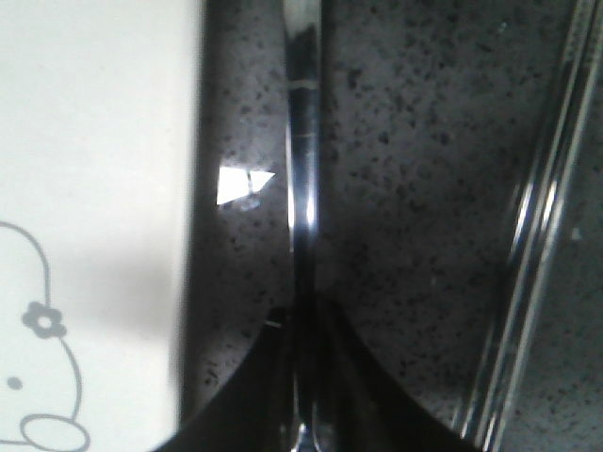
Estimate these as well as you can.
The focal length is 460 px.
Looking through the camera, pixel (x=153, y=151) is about 115 mm away.
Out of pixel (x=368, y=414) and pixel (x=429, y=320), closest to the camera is pixel (x=368, y=414).
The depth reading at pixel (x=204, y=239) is 122 mm.
